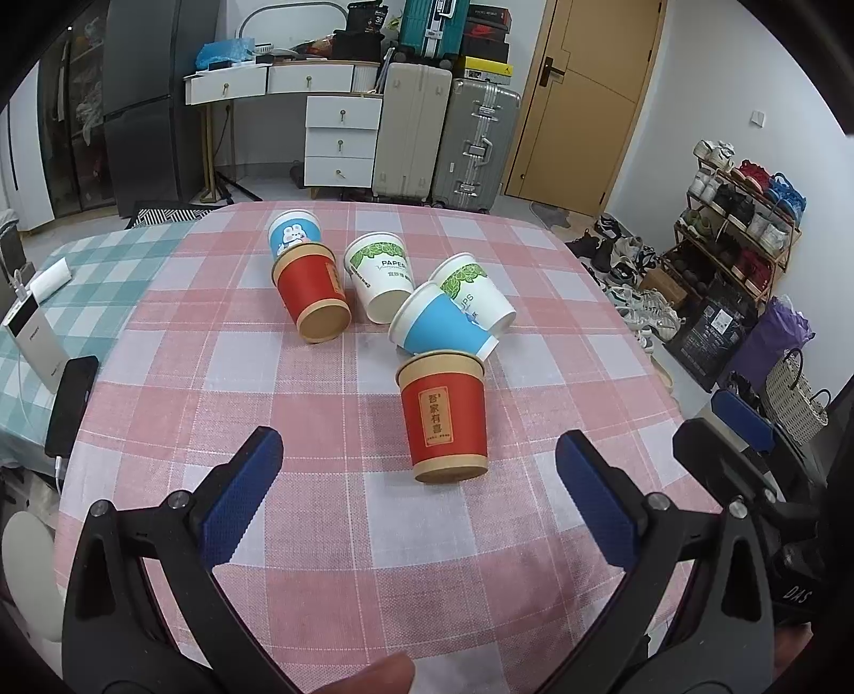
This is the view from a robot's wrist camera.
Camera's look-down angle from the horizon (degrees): 46°
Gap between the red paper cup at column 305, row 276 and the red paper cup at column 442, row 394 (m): 0.09 m
